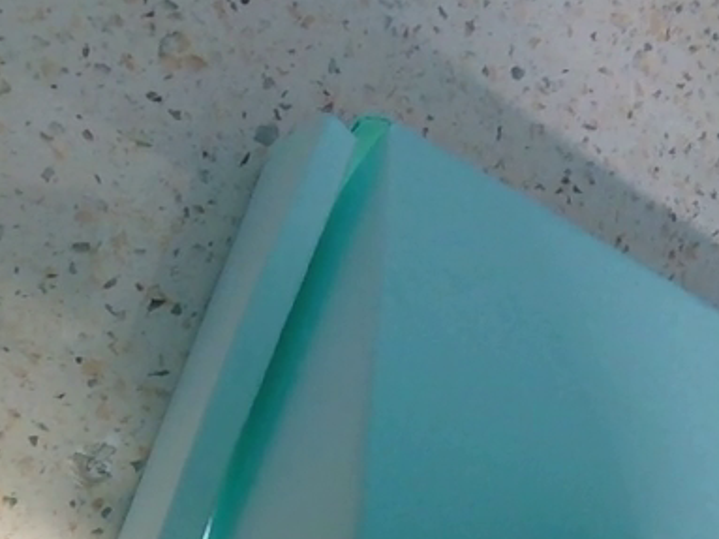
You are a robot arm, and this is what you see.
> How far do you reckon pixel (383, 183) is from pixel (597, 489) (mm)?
53
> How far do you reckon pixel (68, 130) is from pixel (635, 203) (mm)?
135
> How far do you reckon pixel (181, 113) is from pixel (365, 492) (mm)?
88
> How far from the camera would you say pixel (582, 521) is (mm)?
97
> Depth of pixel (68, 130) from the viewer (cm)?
13.1
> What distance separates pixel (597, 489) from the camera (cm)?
10.1
